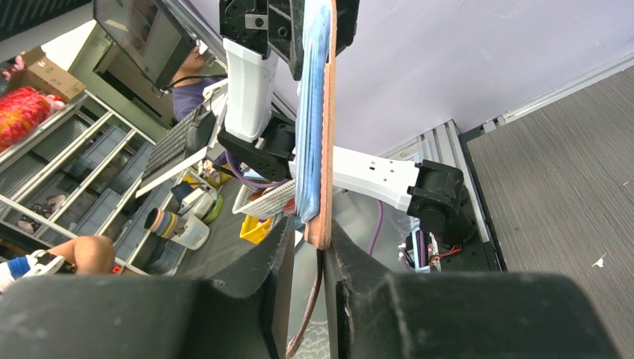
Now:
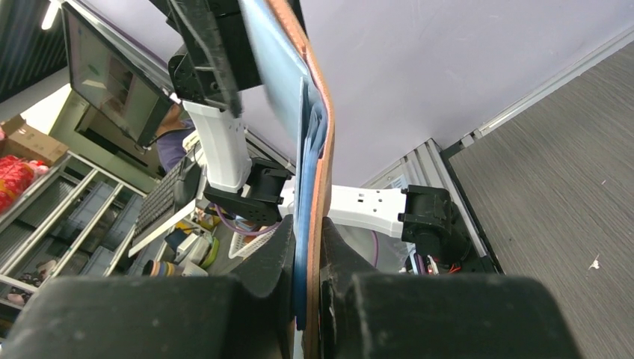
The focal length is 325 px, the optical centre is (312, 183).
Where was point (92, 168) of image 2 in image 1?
[107, 111]
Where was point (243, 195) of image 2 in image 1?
[257, 146]
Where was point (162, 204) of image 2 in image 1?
[173, 149]
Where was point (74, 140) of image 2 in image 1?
[92, 80]
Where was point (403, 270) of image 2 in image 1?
[402, 245]
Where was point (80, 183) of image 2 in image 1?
[94, 124]
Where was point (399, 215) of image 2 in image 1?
[409, 188]
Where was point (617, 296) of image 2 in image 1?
[616, 296]
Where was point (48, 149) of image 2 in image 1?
[66, 85]
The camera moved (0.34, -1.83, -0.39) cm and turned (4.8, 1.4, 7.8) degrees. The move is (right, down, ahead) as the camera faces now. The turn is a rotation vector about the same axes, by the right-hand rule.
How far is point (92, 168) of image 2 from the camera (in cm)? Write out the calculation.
In image 1: (107, 111)
Lens distortion: small
Without the rotation = (107, 111) rotated by (-4.8, -1.4, -7.8) degrees = (92, 167)
Shift in y = 167 - 168 = -1 px, too small to triangulate
Estimated depth ≈ 379.7 cm
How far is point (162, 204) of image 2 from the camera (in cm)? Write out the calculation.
In image 1: (173, 149)
Lens distortion: small
Without the rotation = (173, 149) rotated by (-4.8, -1.4, -7.8) degrees = (162, 196)
Shift in y = 196 - 204 = -8 px, too small to triangulate
Estimated depth ≈ 71.8 cm
